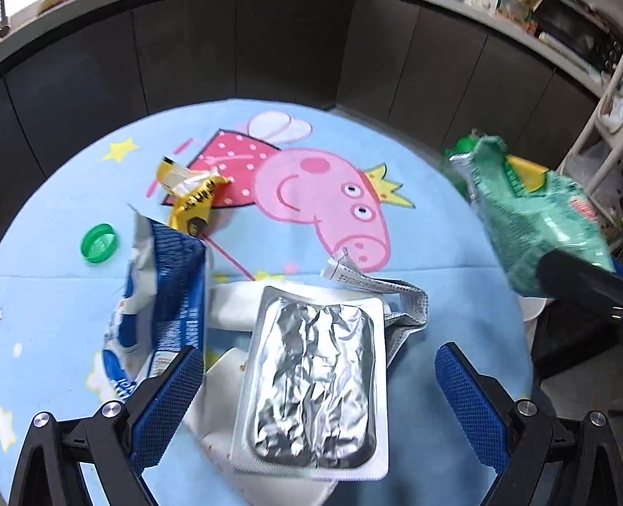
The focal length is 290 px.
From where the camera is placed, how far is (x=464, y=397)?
79 millimetres

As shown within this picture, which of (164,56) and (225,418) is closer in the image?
(225,418)

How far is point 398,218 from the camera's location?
252 millimetres

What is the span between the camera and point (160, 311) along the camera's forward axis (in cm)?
14.1

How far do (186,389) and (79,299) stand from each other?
0.166 m

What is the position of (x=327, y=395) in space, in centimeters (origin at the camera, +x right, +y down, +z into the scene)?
(0.6, 6.1, 11.4)

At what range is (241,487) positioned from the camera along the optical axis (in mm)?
95

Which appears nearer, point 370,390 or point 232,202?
point 370,390

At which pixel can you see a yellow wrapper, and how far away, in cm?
(191, 197), 19.9 cm

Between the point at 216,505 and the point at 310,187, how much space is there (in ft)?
0.853

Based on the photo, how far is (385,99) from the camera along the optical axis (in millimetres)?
1283

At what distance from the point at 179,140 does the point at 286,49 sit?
36.22 inches

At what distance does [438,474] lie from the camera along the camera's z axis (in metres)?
0.132

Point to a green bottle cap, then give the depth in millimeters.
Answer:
(99, 243), 203 millimeters

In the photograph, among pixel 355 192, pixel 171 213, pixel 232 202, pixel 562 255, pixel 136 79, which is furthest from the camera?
pixel 136 79

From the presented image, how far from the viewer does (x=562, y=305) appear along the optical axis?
773 millimetres

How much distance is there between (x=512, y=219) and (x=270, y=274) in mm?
159

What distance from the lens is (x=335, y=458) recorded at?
0.100 m

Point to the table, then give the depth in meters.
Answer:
[438,245], 0.239 meters

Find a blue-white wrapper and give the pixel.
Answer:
[163, 302]

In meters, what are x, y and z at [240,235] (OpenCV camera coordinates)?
(-0.056, -0.014, 0.226)

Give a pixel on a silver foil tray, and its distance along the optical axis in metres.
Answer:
[315,378], 0.118 metres
